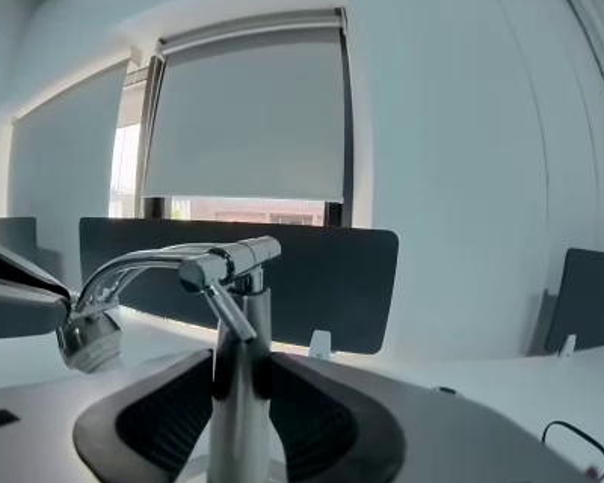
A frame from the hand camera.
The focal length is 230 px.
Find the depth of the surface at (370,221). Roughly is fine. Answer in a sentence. In camera coordinates, the surface at (370,221) has a depth of 0.49 m.
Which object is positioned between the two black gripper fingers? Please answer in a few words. A chrome faucet
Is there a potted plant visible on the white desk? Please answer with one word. No
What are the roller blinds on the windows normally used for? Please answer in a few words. Blocking sunlight and providing privacy
